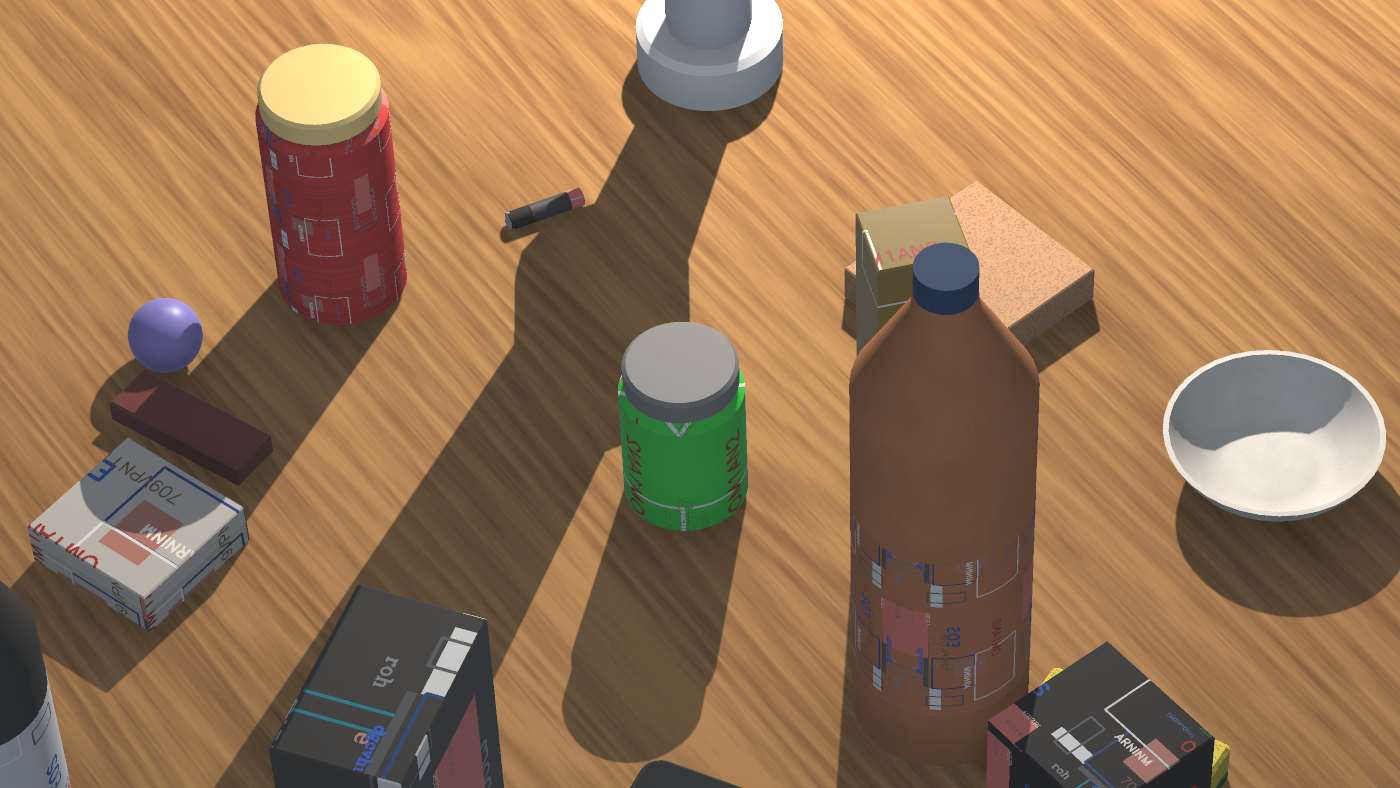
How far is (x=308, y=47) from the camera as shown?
7.901 ft

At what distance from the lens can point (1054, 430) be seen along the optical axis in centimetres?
241.7

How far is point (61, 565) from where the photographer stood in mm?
2360

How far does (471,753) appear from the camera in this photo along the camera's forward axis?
2.15m

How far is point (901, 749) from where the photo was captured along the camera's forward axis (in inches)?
89.33

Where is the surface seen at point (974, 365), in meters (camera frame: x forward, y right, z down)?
(2.086, 0.124, -0.013)

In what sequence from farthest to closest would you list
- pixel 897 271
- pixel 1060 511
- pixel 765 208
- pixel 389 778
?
pixel 765 208 → pixel 1060 511 → pixel 897 271 → pixel 389 778

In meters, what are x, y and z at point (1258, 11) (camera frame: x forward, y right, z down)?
(2.625, 0.318, -0.218)

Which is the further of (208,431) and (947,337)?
(208,431)

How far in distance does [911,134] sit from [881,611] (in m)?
0.45

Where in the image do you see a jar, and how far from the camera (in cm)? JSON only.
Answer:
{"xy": [331, 184], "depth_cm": 239.6}

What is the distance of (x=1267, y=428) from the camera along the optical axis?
2.41 meters

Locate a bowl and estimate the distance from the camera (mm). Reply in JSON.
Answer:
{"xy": [1274, 434], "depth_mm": 2405}

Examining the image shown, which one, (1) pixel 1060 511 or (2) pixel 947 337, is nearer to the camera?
(2) pixel 947 337

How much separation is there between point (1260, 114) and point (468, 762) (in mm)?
678

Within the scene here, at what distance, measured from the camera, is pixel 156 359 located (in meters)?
2.44

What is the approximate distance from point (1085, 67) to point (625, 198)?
0.906 feet

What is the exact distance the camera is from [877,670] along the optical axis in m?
2.24

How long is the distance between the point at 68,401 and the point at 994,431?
58.7cm
